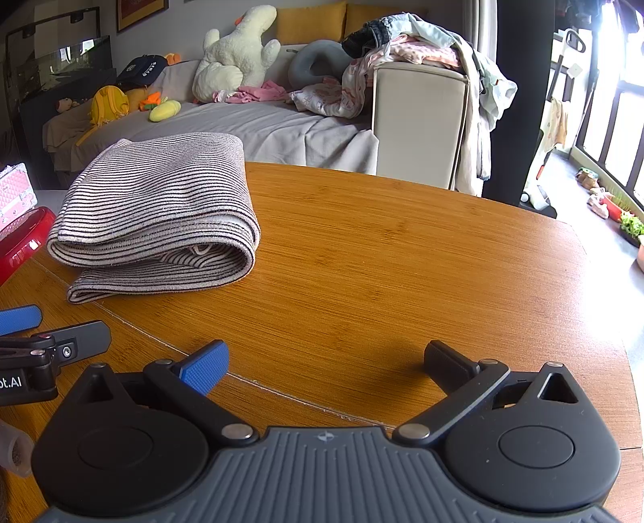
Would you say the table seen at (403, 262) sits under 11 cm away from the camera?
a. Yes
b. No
b

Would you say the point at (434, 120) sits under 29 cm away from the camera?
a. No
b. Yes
a

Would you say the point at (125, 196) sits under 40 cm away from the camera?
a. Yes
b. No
a

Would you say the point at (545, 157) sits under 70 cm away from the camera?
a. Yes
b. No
b

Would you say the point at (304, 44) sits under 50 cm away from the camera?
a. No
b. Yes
a

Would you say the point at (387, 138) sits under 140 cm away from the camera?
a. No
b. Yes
b

